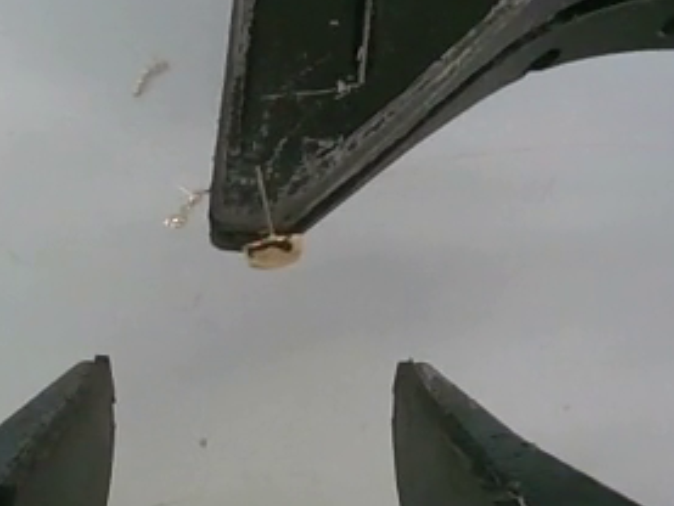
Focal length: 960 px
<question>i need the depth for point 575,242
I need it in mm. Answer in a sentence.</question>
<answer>From where the picture was taken, point 575,242 is about 591 mm away.</answer>
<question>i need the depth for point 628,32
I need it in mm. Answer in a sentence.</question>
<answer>From where the picture was taken, point 628,32 is about 211 mm away.</answer>
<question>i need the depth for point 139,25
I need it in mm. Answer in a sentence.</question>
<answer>From where the picture was taken, point 139,25 is about 505 mm away.</answer>
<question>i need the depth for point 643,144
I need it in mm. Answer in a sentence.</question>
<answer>From where the picture was taken, point 643,144 is about 641 mm away.</answer>
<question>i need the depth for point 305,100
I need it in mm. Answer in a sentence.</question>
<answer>From where the picture was taken, point 305,100 is about 164 mm away.</answer>
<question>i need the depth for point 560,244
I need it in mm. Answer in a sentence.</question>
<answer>From where the picture was taken, point 560,244 is about 585 mm away.</answer>
